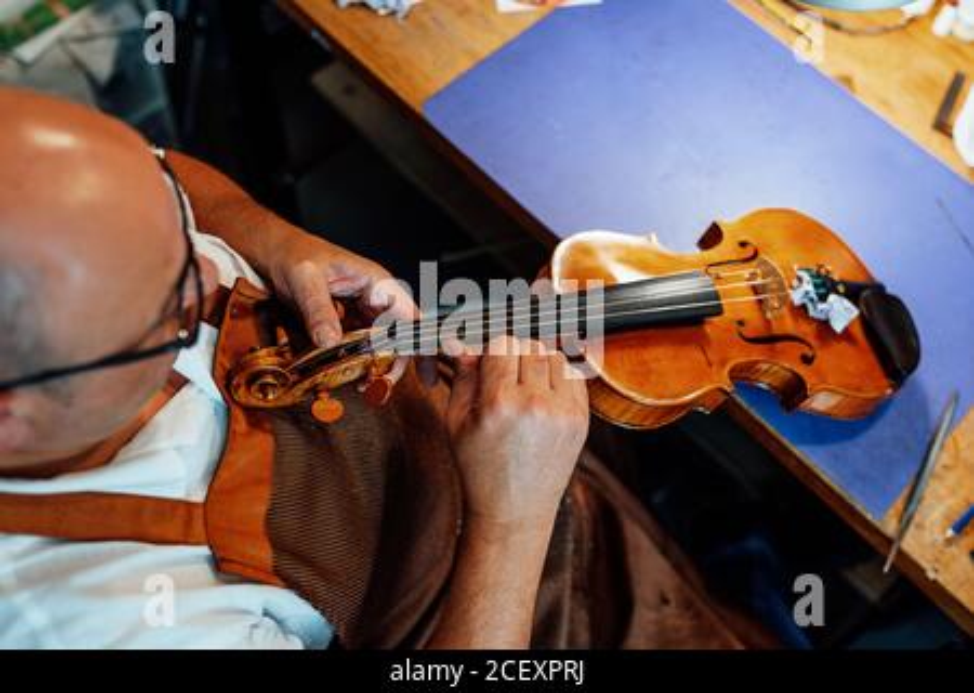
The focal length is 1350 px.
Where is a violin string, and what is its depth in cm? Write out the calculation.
Pixel: (555, 323)
Opposite edges: (373, 345), (784, 293)
Size in pixels = sqrt((784 - 373)^2 + (345 - 293)^2) = 414 px
Actual size: about 31.9 cm
Distance from the camera = focal length * actual size / size in pixels = 1350 * 31.9 / 414 = 104.0 cm
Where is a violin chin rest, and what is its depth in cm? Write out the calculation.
Pixel: (890, 332)
Opposite edges: (873, 286), (905, 380)
Size in pixels = sqrt((905 - 873)^2 + (380 - 286)^2) = 99 px
Actual size: about 8.3 cm
Distance from the camera = focal length * actual size / size in pixels = 1350 * 8.3 / 99 = 113.2 cm
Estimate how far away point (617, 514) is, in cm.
119.9
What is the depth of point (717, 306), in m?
1.11
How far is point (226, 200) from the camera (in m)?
1.22
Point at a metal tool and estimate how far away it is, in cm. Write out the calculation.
Pixel: (923, 477)
Opposite edges: (886, 570), (957, 393)
Size in pixels = sqrt((957 - 886)^2 + (570 - 393)^2) = 191 px
Actual size: about 15.7 cm
Distance from the camera = focal length * actual size / size in pixels = 1350 * 15.7 / 191 = 111.0 cm
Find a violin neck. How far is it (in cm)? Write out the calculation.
Pixel: (566, 315)
Opposite edges: (379, 341), (717, 293)
Size in pixels = sqrt((717 - 379)^2 + (341 - 293)^2) = 341 px
Actual size: about 27.4 cm
Distance from the camera = focal length * actual size / size in pixels = 1350 * 27.4 / 341 = 108.5 cm
